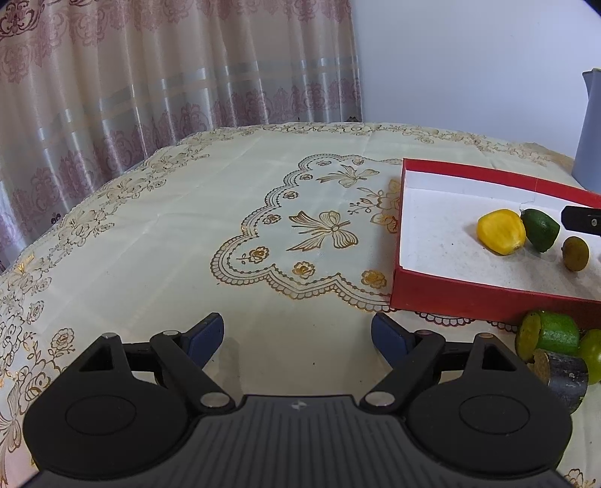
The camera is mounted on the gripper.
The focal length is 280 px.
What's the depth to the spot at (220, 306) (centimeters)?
about 19 cm
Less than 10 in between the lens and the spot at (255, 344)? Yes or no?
yes
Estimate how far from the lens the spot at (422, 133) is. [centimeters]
about 47 cm
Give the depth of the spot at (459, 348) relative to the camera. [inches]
about 3 in
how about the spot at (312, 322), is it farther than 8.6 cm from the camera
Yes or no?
yes
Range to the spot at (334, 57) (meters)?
about 1.04 m
